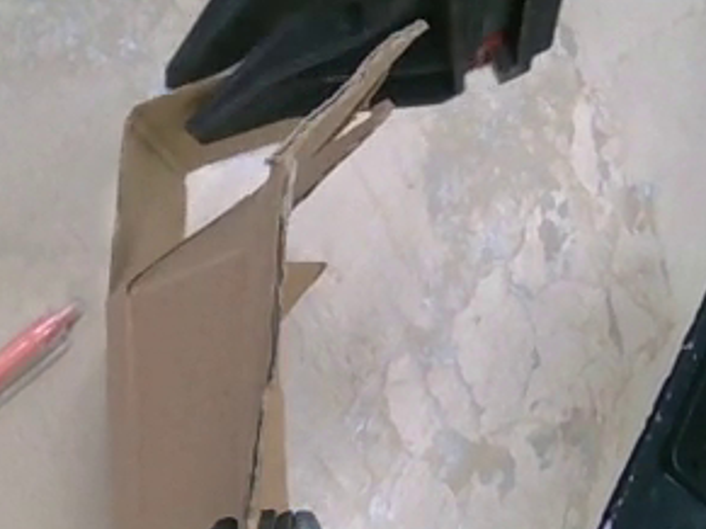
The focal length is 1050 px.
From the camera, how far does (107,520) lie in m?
0.386

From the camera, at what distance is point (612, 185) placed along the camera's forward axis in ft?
1.831

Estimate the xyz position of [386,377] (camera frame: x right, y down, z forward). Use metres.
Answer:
(0.015, 0.051, 0.462)

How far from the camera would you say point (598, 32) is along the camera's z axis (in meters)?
0.581

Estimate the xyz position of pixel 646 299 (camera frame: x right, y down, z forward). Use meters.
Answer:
(0.153, 0.019, 0.549)

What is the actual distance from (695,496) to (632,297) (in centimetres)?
10.6

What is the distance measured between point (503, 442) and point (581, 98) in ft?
0.639

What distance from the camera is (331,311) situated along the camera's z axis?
45.7 centimetres

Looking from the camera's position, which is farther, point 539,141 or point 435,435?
point 539,141

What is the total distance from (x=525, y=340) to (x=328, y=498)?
0.434ft

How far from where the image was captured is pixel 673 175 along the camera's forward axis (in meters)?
0.582

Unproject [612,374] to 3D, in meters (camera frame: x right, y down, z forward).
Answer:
(0.130, 0.056, 0.525)

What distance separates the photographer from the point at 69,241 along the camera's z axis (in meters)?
0.409

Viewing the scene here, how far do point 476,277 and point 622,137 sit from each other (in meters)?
0.134

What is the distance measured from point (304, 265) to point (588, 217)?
17.2cm

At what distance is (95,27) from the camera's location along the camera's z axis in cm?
43.9

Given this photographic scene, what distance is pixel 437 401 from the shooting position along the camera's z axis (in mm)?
472

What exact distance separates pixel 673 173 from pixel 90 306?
0.336 metres

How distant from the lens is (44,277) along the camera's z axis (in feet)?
1.312
